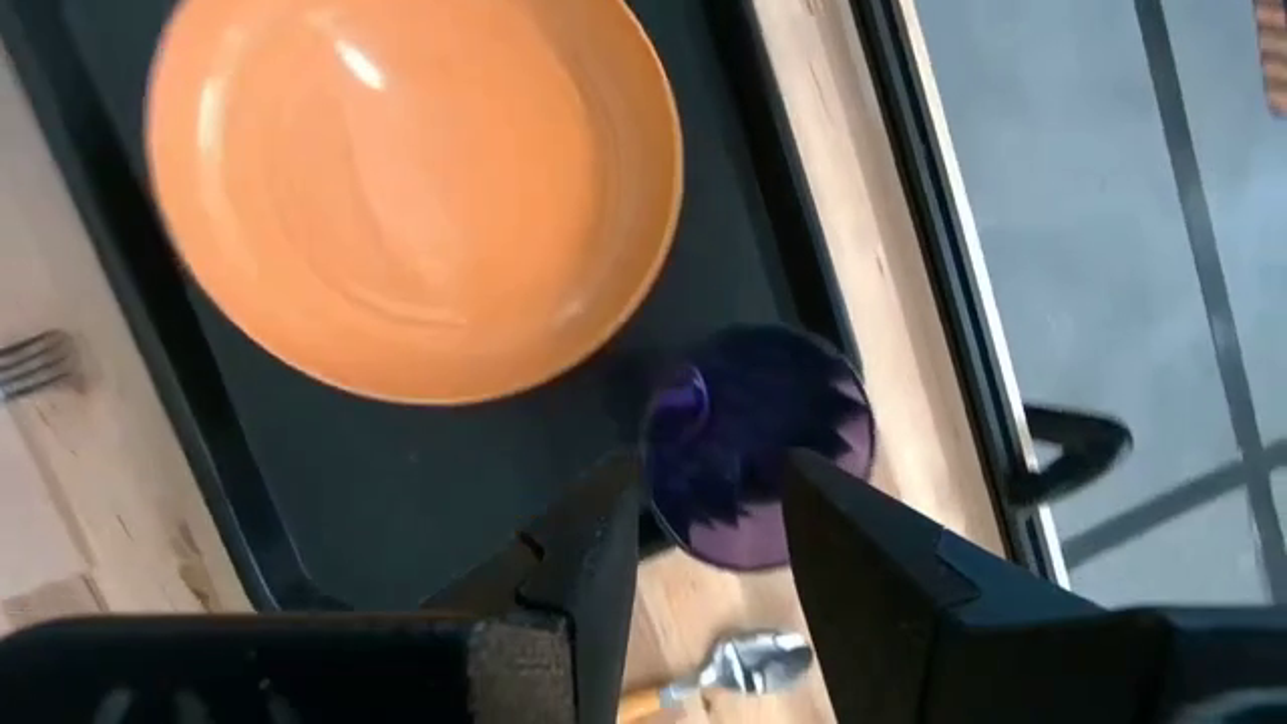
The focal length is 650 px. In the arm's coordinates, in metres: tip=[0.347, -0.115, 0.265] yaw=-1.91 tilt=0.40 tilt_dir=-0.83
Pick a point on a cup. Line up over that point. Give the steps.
Cup: at (755, 467)
Going straight down, the gripper lands at: (580, 391)
Offset right in the image ~ 0.054 m
Offset up in the image ~ -0.021 m
Image right, in the arm's axes = (cos(yaw), sin(yaw)) = (cos(-1.91), sin(-1.91)) = (-0.333, -0.943)
Image up, in the arm's axes = (-sin(yaw), cos(yaw)) = (0.943, -0.333)
Move = offset right * image right + offset up * image up = 0.054 * (-0.333, -0.943) + (-0.021) * (0.943, -0.333) = (-0.038, -0.044) m
Target = tip + move = (0.347, -0.115) + (-0.038, -0.044) = (0.309, -0.159) m
Length of the move = sqrt((-0.038)**2 + (-0.044)**2) = 0.058 m
Already lined up (within 0.02 m)? 0.058 >= 0.02, so no
